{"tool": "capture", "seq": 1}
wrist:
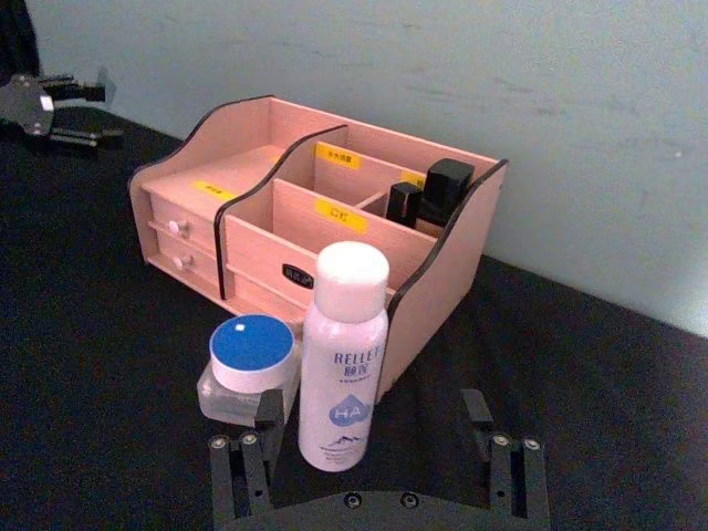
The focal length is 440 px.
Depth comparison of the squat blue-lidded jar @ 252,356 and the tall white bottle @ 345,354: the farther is the squat blue-lidded jar.
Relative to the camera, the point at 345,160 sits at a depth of 16 in.
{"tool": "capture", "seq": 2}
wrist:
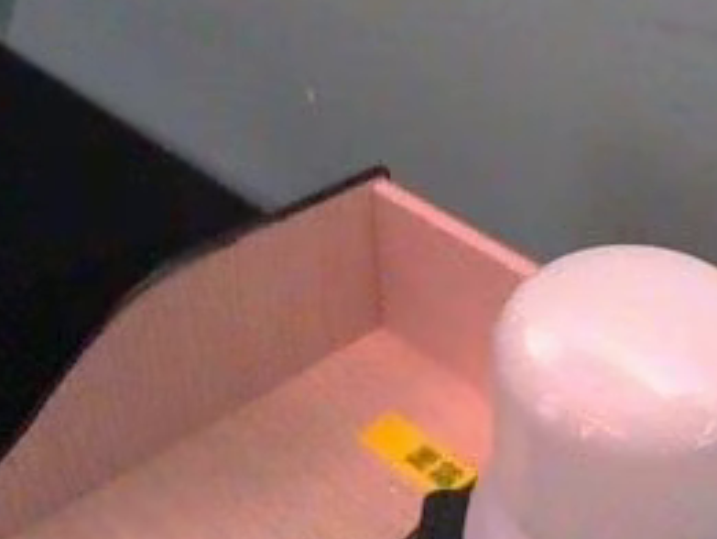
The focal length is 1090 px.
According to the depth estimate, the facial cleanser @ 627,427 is 4 in from the camera.
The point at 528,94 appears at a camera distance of 15 in.
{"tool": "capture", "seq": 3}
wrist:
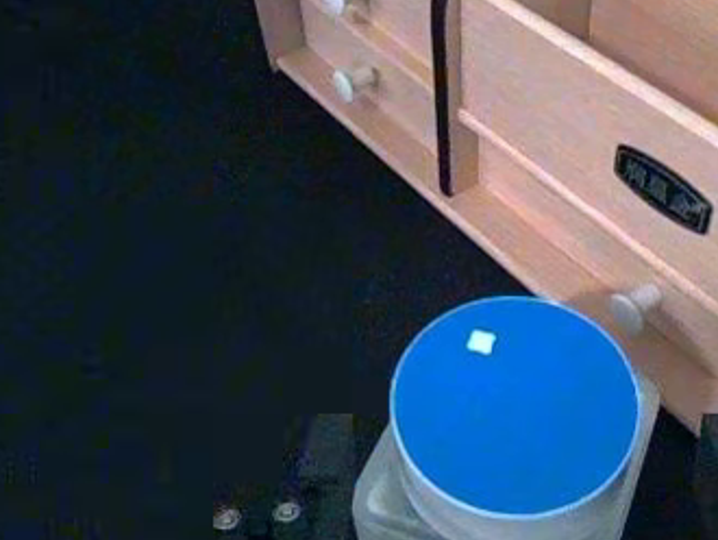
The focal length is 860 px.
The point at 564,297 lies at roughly 10 in from the camera.
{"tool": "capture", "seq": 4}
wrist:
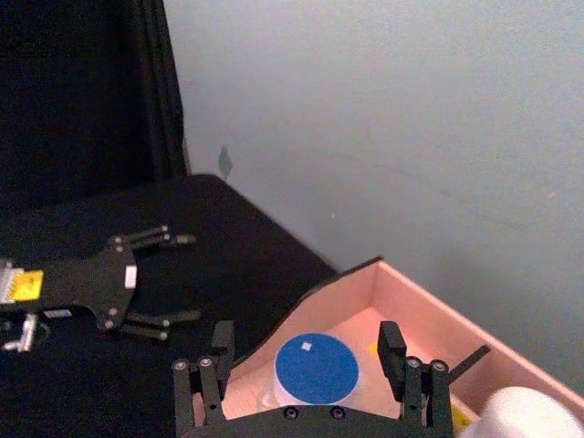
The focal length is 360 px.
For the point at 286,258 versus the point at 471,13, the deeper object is the point at 286,258.
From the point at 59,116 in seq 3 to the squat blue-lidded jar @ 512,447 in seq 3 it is 10 in.
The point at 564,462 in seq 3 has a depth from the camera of 7 in.
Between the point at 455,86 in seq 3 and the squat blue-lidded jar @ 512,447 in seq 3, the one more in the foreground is the squat blue-lidded jar @ 512,447 in seq 3.
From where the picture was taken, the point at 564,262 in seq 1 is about 19 in away.
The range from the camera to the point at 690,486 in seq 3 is 9 in.
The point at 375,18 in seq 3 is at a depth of 11 in.
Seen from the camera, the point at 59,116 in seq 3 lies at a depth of 14 in.
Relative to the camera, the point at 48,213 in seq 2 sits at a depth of 23 in.
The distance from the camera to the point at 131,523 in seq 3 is 9 in.
